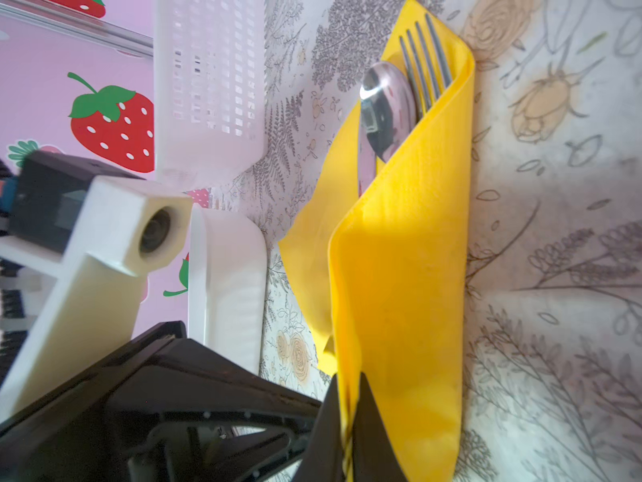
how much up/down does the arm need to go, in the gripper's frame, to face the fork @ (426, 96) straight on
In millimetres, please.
A correction of 85 mm up.
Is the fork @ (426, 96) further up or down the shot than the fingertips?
The fork @ (426, 96) is further up in the shot.
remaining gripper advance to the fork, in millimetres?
74 mm more.
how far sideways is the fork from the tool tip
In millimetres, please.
From here, 37 mm to the right.
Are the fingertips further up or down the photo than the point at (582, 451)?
The fingertips are further up in the photo.
